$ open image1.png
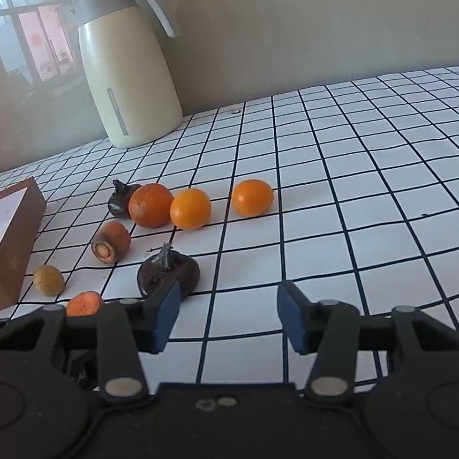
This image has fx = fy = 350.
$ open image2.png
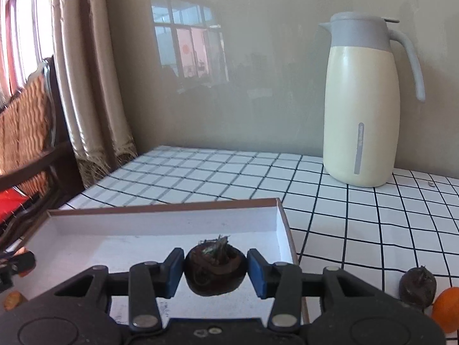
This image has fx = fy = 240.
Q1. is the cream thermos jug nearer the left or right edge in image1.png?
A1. left

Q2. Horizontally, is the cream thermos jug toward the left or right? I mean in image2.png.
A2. right

